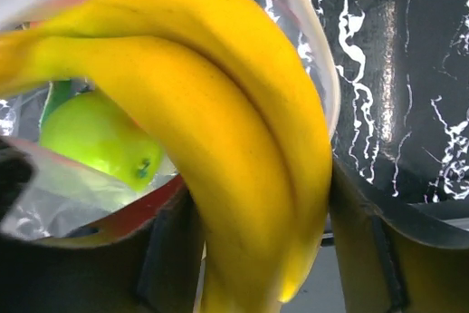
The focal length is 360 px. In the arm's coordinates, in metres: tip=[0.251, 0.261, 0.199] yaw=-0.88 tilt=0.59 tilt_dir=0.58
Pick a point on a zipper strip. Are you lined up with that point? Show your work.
Zipper strip: pixel (316, 49)
Spot straight below the gripper: (268, 167)
Offset right in the picture ~ 0.056 m
Offset up in the picture ~ 0.032 m
Picture right, in the arm's axes = (cos(yaw), sin(yaw)) = (cos(-0.88), sin(-0.88)) = (0.637, -0.771)
Picture up, in the arm's axes = (-sin(yaw), cos(yaw)) = (0.771, 0.637)
Move = offset right * picture right + offset up * picture up = 0.056 * (0.637, -0.771) + 0.032 * (0.771, 0.637) = (0.060, -0.023) m
New position = tip + move = (0.251, 0.261) + (0.060, -0.023) = (0.311, 0.238) m
Distance to move = sqrt(0.060**2 + (-0.023)**2) = 0.064 m
Lined up (within 0.02 m)? 0.064 >= 0.02, so no
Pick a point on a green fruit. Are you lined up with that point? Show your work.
Green fruit: pixel (101, 139)
Spot straight below the gripper: (268, 167)
Offset right in the picture ~ -0.101 m
Offset up in the picture ~ -0.012 m (measured parallel to the ground, though from here the point appears above the landing spot)
Picture right, in the arm's axes = (cos(yaw), sin(yaw)) = (cos(-0.88), sin(-0.88)) = (0.637, -0.771)
Picture up, in the arm's axes = (-sin(yaw), cos(yaw)) = (0.771, 0.637)
Move = offset right * picture right + offset up * picture up = -0.101 * (0.637, -0.771) + (-0.012) * (0.771, 0.637) = (-0.074, 0.070) m
New position = tip + move = (0.251, 0.261) + (-0.074, 0.070) = (0.177, 0.331) m
Distance to move = sqrt((-0.074)**2 + 0.070**2) = 0.102 m
Lined up (within 0.02 m)? 0.102 >= 0.02, so no
